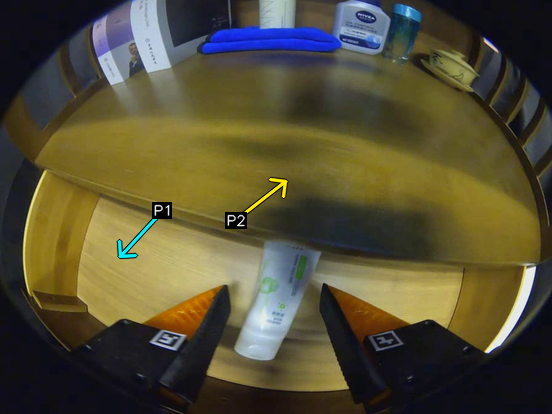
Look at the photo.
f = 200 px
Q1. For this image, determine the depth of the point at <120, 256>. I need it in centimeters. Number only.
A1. 16.6

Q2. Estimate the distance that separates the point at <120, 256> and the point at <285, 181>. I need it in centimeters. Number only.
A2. 21.0

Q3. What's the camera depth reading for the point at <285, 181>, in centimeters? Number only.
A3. 7.7

